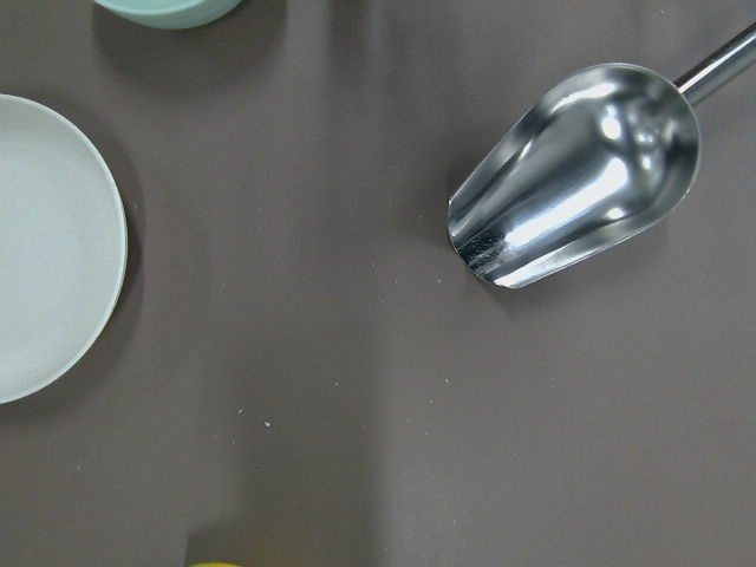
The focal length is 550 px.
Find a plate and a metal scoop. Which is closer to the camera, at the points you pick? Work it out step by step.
Plate: pixel (62, 207), depth ~ 36.5 cm
Metal scoop: pixel (592, 168), depth ~ 31.6 cm
Compare the depths: 31.6 < 36.5
Closer to the camera: metal scoop
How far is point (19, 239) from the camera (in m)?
0.366
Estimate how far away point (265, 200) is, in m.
0.359
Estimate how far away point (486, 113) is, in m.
0.352
